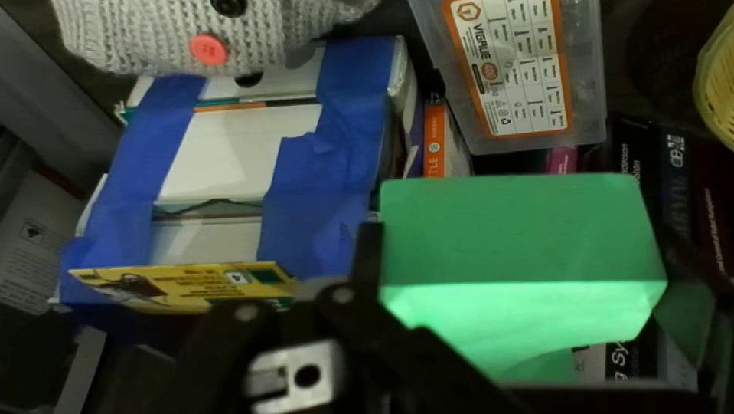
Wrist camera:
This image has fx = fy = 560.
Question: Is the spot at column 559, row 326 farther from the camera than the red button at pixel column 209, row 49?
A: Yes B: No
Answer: B

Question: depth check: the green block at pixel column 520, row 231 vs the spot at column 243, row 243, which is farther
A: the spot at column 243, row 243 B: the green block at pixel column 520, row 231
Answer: A

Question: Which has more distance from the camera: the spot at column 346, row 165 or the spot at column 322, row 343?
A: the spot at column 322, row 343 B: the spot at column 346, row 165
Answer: B

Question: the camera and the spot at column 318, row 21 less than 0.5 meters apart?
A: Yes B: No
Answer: A

